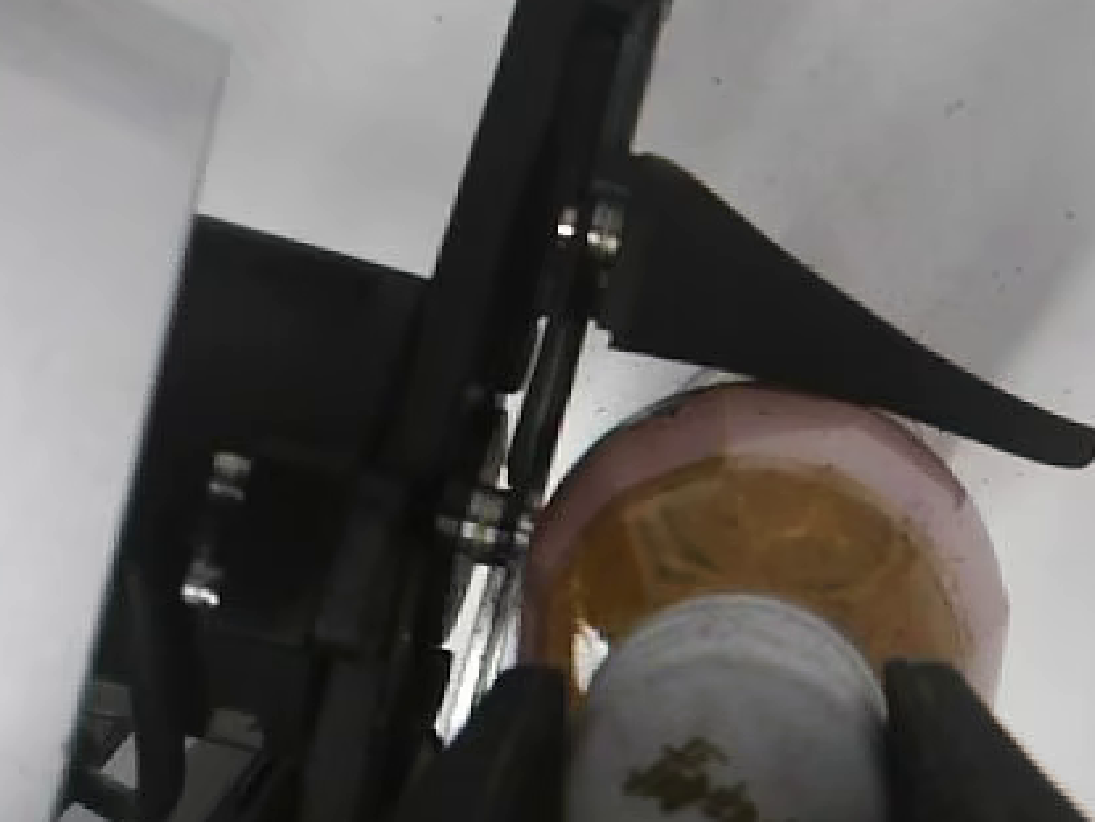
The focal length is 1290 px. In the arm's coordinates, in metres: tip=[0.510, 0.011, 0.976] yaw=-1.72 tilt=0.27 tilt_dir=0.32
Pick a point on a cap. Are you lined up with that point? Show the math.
Cap: at (718, 778)
Where the gripper would land: (731, 764)
Gap right in the image ≈ 0.000 m
Gap up in the image ≈ 0.003 m
Image right, in the arm's axes = (cos(yaw), sin(yaw)) = (cos(-1.72), sin(-1.72)) = (-0.149, -0.989)
Image up, in the arm's axes = (-sin(yaw), cos(yaw)) = (0.989, -0.149)
Move = gap right × image right + gap up × image up = 0.000 × (-0.149, -0.989) + 0.003 × (0.989, -0.149) = (0.003, 0.000) m
Target = tip + move = (0.510, 0.011) + (0.003, 0.000) = (0.513, 0.011) m
Distance to move = √(0.003² + 0.000²) = 0.003 m
Lined up (within 0.02 m)? 0.003 < 0.02, so yes
